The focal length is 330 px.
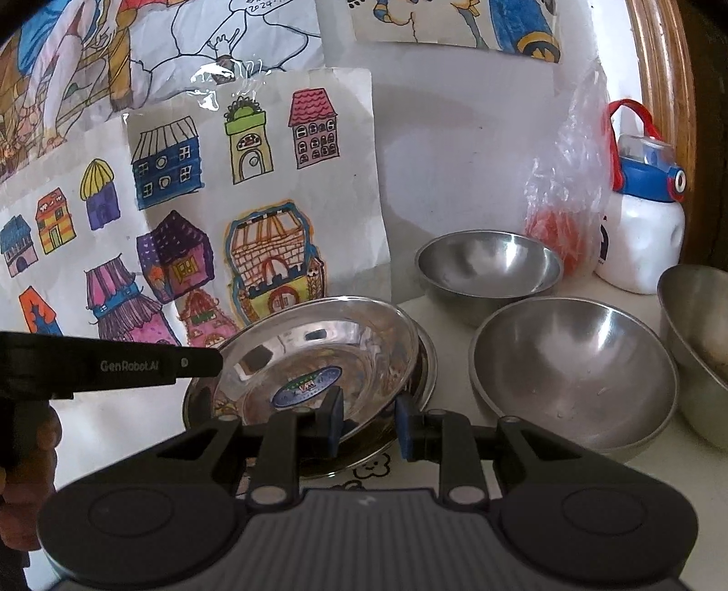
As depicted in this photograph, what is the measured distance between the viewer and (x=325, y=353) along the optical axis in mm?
213

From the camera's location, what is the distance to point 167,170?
8.14 inches

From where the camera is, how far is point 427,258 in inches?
11.57

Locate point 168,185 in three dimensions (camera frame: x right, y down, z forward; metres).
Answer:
(-0.155, -0.101, 0.212)

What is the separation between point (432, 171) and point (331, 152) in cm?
9.6

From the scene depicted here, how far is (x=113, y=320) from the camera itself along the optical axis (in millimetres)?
238

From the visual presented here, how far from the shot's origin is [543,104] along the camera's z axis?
284mm

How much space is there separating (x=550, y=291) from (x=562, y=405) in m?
0.091

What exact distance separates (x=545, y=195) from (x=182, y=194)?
12.52 inches

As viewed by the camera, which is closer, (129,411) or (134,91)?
(134,91)

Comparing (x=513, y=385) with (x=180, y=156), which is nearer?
(x=513, y=385)

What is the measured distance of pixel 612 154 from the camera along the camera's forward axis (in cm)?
22.5

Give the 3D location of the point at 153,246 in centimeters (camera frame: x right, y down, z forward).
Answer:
(-17.2, -5.5, 22.5)

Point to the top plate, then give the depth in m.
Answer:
(319,355), 0.214 m

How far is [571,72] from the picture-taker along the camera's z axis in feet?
0.892

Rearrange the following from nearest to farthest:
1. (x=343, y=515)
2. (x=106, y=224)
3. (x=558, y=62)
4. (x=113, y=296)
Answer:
(x=343, y=515) < (x=106, y=224) < (x=113, y=296) < (x=558, y=62)

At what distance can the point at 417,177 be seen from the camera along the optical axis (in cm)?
28.4
